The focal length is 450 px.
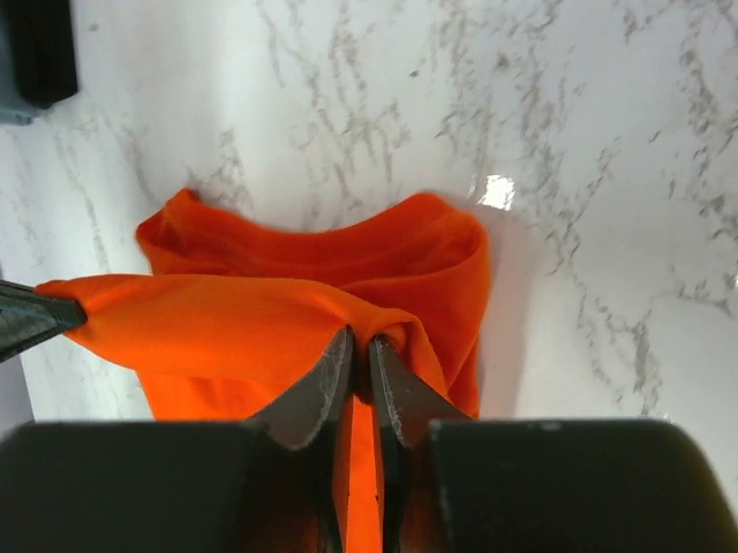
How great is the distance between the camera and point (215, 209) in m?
0.275

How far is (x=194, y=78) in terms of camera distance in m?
0.265

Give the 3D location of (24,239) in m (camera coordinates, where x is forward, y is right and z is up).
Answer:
(0.487, -0.374, 0.042)

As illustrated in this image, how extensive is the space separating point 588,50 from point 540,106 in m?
0.023

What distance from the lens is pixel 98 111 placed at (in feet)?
1.099

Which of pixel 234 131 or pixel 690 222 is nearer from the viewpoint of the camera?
pixel 690 222

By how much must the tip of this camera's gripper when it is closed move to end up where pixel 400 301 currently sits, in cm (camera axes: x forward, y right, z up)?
(4.6, 1.6, 1.1)

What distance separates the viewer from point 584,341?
17.6 centimetres

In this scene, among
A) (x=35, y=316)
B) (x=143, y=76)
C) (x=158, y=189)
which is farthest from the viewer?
(x=158, y=189)

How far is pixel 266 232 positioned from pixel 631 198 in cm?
17.9

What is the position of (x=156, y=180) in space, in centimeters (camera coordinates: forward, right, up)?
(31.5, -14.8, 6.8)

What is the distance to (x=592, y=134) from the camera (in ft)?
0.513

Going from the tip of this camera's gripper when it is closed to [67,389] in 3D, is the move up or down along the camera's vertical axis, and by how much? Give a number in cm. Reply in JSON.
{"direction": "down", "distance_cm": 11.5}

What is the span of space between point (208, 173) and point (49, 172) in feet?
0.773

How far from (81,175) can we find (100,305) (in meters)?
0.195

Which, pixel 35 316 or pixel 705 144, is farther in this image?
pixel 35 316

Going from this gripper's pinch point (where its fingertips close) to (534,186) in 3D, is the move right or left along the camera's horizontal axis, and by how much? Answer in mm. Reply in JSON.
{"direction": "right", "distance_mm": 66}

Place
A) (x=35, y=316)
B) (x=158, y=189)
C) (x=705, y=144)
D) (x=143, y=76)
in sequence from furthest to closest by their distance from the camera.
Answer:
(x=158, y=189) > (x=143, y=76) > (x=35, y=316) > (x=705, y=144)

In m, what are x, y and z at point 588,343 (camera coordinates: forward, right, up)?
(0.175, 0.087, -0.026)

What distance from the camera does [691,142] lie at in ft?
0.463

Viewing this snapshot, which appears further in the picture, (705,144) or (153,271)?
(153,271)

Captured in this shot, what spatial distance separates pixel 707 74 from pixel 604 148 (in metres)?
0.033

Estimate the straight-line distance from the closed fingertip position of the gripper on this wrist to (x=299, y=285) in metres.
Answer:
0.042

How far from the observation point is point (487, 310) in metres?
0.197

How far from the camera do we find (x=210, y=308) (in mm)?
198

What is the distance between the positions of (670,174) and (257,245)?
0.197 meters

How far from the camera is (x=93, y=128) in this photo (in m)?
0.346
